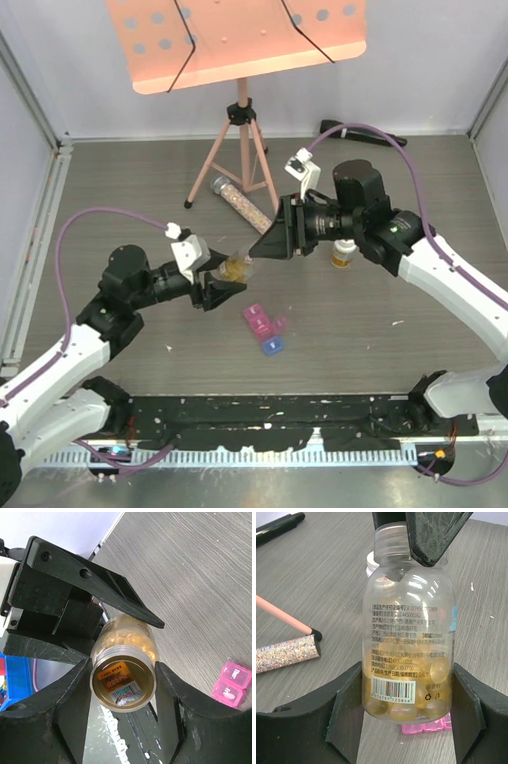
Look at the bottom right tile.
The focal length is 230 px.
**Please tell me the depth of the pill bottle seen at x=408, y=643 as seen from the camera. In centimetres, please. Leave out the unit.**
10.3

**Where does the pill bottle seen at x=408, y=643 sit laterally compared with the fingertips? In centimetres, please. Leave out the unit. Count right as positive.**
0.2

